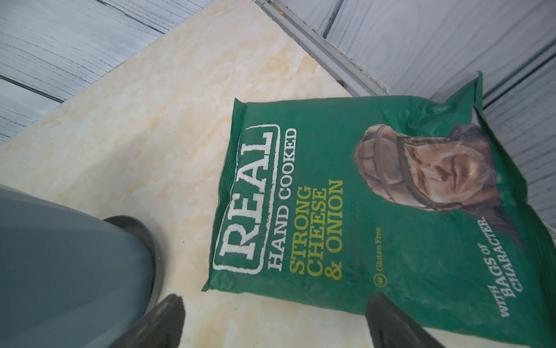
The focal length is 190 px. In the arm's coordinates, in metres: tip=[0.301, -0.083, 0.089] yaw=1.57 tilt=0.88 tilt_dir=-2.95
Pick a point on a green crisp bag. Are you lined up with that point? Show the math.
Green crisp bag: pixel (360, 196)
Where the gripper would land if lowered straight down: (292, 288)
Offset right in the picture ≈ 0.055 m
Offset up in the picture ≈ 0.062 m
Picture right, in the arm's axes = (cos(yaw), sin(yaw)) = (cos(1.57), sin(1.57)) = (0.001, 1.000)
Picture up, in the arm's axes = (-sin(yaw), cos(yaw)) = (-1.000, 0.001)
Move = offset right × picture right + offset up × picture up = 0.055 × (0.001, 1.000) + 0.062 × (-1.000, 0.001) = (-0.062, 0.055) m
New position = tip + move = (0.301, -0.083) + (-0.062, 0.055) = (0.239, -0.028) m
Distance to move = √((-0.062)² + 0.055²) = 0.083 m
Lined up (within 0.02 m)? 0.083 ≥ 0.02, so no
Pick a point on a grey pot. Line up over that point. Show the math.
Grey pot: pixel (60, 264)
Where the gripper would land if lowered straight down: (292, 288)
Offset right in the picture ≈ -0.133 m
Offset up in the picture ≈ 0.013 m
Picture right, in the arm's axes = (cos(yaw), sin(yaw)) = (cos(1.57), sin(1.57)) = (0.001, 1.000)
Picture up, in the arm's axes = (-sin(yaw), cos(yaw)) = (-1.000, 0.001)
Move = offset right × picture right + offset up × picture up = -0.133 × (0.001, 1.000) + 0.013 × (-1.000, 0.001) = (-0.013, -0.133) m
New position = tip + move = (0.301, -0.083) + (-0.013, -0.133) = (0.288, -0.216) m
Distance to move = √((-0.013)² + (-0.133)²) = 0.134 m
Lined up before moving (within 0.02 m)? 0.134 ≥ 0.02, so no
